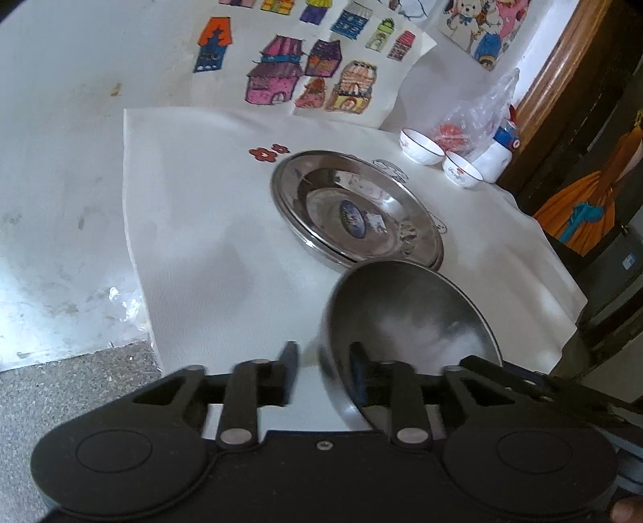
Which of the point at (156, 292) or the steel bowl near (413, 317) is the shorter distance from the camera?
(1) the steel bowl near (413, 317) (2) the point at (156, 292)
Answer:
(2)
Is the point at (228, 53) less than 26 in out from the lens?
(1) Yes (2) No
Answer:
(1)
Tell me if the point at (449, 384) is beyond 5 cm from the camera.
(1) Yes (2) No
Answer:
(1)
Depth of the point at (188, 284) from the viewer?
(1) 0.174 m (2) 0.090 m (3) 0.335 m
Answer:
(1)
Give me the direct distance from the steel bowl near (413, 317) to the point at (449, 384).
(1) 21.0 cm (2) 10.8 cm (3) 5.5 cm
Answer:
(2)
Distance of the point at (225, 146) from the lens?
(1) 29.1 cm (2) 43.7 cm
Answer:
(1)
